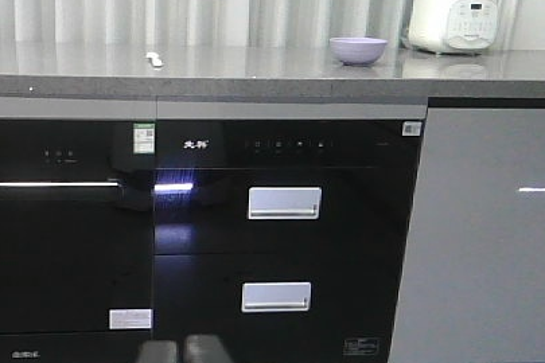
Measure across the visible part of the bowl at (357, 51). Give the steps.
True span ~ 11.4 cm
Endpoints: (331, 51), (382, 51)
Span in pixels = 382 - 331 = 51 px
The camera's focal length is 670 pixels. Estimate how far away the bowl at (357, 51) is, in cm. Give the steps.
Depth = focal length * true span / span in pixels = 670 * 11.4 / 51 = 149.8 cm
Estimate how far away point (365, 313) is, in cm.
161.2
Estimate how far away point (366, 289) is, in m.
1.59
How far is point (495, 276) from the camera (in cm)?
160.7
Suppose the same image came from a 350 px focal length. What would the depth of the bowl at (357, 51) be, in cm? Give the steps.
Depth = focal length * true span / span in pixels = 350 * 11.4 / 51 = 78.2 cm
